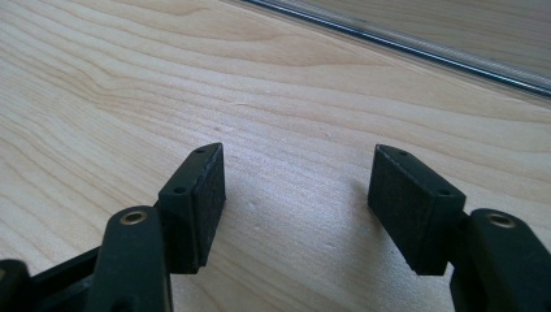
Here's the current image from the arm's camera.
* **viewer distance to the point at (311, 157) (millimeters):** 114
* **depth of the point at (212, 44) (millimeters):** 147
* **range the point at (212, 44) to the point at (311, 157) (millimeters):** 83
